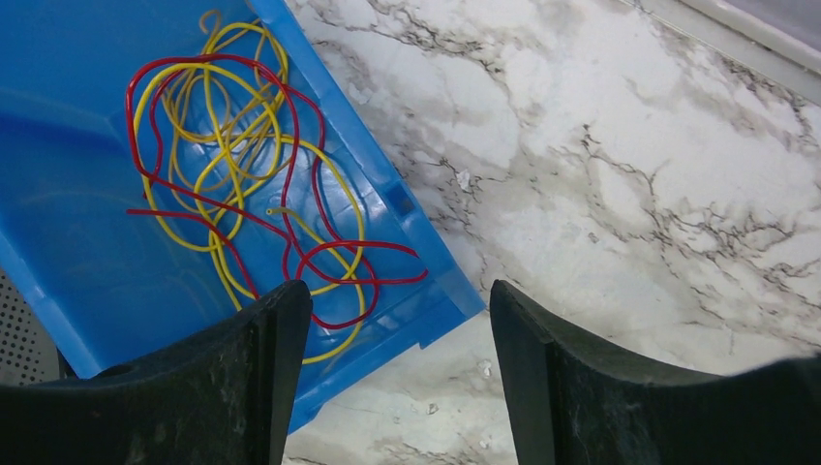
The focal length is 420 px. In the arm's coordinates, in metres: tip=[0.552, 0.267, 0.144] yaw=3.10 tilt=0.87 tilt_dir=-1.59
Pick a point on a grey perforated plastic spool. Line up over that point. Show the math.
Grey perforated plastic spool: pixel (29, 362)
Spot straight below the gripper: (411, 263)
Error right in the image ≈ -0.192 m
Error up in the image ≈ -0.044 m
Image right, in the arm's axes = (cos(yaw), sin(yaw)) = (cos(3.10), sin(3.10)) = (-0.999, 0.042)
Image up, in the arm's axes = (-sin(yaw), cos(yaw)) = (-0.042, -0.999)
Move = error right · image right + error up · image up = -0.192 · (-0.999, 0.042) + (-0.044) · (-0.042, -0.999) = (0.194, 0.036) m
New position = tip + move = (0.552, 0.267) + (0.194, 0.036) = (0.746, 0.303) m
Length of the move = √(0.194² + 0.036²) = 0.197 m
Lined up before moving (within 0.02 m)? 0.197 ≥ 0.02, so no
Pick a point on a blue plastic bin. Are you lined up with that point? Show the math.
Blue plastic bin: pixel (121, 290)
Spot straight below the gripper: (411, 263)
Error right in the image ≈ -0.137 m
Error up in the image ≈ -0.007 m
Image right, in the arm's axes = (cos(yaw), sin(yaw)) = (cos(3.10), sin(3.10)) = (-0.999, 0.042)
Image up, in the arm's axes = (-sin(yaw), cos(yaw)) = (-0.042, -0.999)
Move = error right · image right + error up · image up = -0.137 · (-0.999, 0.042) + (-0.007) · (-0.042, -0.999) = (0.137, 0.001) m
New position = tip + move = (0.552, 0.267) + (0.137, 0.001) = (0.689, 0.268) m
Length of the move = √(0.137² + 0.001²) = 0.137 m
Lined up (within 0.02 m)? 0.137 ≥ 0.02, so no
